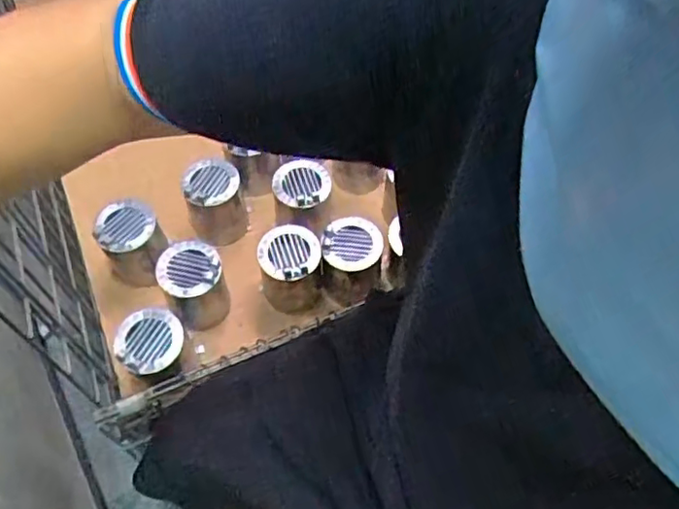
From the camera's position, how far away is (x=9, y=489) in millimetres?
727

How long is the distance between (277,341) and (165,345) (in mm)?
143

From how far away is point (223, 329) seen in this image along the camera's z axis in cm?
91.3

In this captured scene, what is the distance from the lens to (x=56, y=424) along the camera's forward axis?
3.318 ft

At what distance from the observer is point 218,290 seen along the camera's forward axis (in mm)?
903

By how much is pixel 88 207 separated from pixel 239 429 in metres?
0.409

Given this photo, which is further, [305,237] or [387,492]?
[305,237]

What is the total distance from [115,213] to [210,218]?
0.134 meters

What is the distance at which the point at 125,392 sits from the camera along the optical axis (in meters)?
0.878

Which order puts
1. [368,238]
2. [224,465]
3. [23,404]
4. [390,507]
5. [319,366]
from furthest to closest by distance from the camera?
1. [23,404]
2. [368,238]
3. [319,366]
4. [224,465]
5. [390,507]

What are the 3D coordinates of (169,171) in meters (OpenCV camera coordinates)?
(-0.249, -0.122, 0.898)

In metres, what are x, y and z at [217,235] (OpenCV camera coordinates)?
(-0.191, -0.030, 0.958)

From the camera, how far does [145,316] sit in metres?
0.805

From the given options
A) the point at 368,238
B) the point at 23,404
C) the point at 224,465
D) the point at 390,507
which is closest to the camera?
the point at 390,507

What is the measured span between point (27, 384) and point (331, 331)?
519mm

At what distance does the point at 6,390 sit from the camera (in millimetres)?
904

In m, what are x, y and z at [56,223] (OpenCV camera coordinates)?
(-0.393, -0.043, 0.854)

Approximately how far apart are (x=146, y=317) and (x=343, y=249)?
277 mm

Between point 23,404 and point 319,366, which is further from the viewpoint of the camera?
point 23,404

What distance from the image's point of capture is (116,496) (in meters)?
1.155

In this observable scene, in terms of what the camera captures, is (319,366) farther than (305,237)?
No

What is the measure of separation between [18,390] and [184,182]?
0.404 m

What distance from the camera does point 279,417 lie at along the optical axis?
2.281 ft
